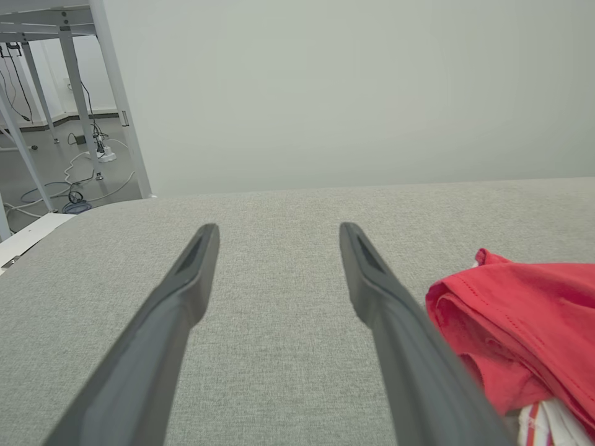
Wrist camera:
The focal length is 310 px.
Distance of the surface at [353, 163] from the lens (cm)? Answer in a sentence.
In this image, the depth of the surface at [353, 163] is roughly 73.7 centimeters.

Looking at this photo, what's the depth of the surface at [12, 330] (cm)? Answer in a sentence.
Relative to the camera, the surface at [12, 330] sits at a depth of 25.3 centimeters.

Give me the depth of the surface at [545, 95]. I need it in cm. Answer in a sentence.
Relative to the camera, the surface at [545, 95] sits at a depth of 68.4 centimeters.

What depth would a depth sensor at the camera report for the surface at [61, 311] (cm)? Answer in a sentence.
Looking through the camera, the surface at [61, 311] is about 27.1 centimeters away.

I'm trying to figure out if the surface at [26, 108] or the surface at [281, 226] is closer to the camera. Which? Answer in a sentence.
The surface at [26, 108] and the surface at [281, 226] differ in depth, and the closer of them is the surface at [281, 226].

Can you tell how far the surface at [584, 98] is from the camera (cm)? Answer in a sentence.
Seen from the camera, the surface at [584, 98] lies at a depth of 69.5 centimeters.

